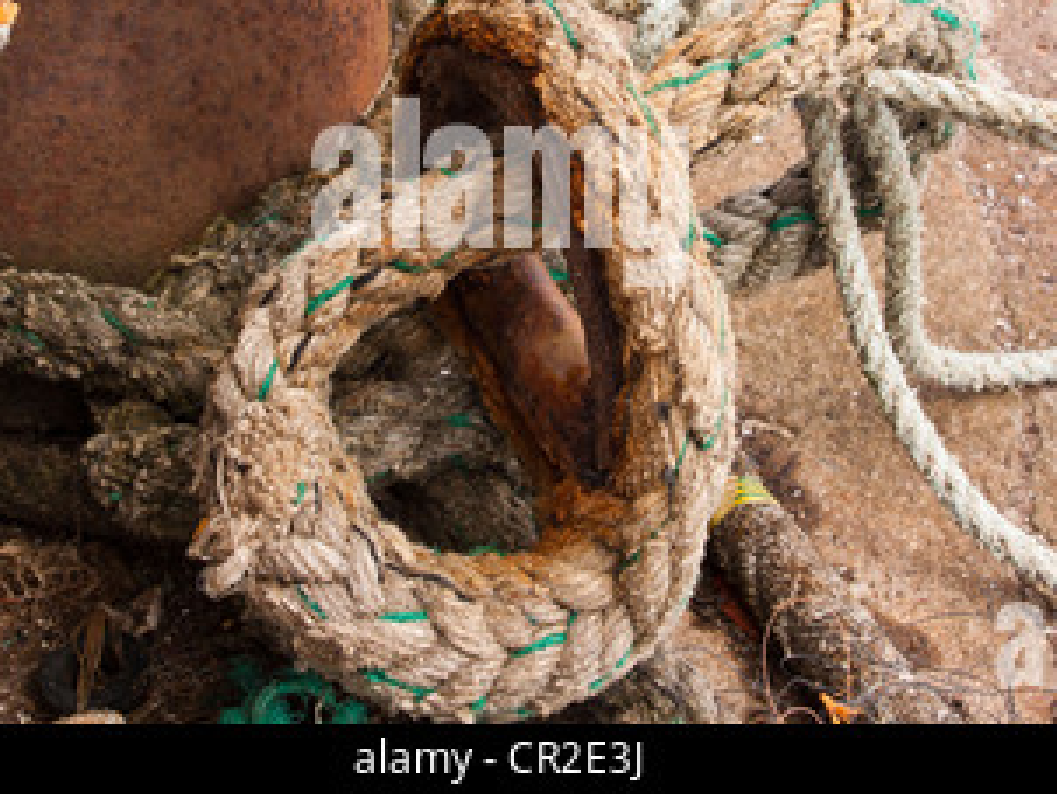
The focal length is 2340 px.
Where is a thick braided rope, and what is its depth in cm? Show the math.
Pixel: (586, 536)
Edge pixels: (390, 704), (614, 40)
Size in the image = √((614 - 390)² + (704 - 40)²) = 701 px
True size ≈ 45.4 cm
Depth = focal length · true size / size in the image = 2340 · 45.4 / 701 = 151.5 cm
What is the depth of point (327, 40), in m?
1.822
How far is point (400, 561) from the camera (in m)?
1.512
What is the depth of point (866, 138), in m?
1.826
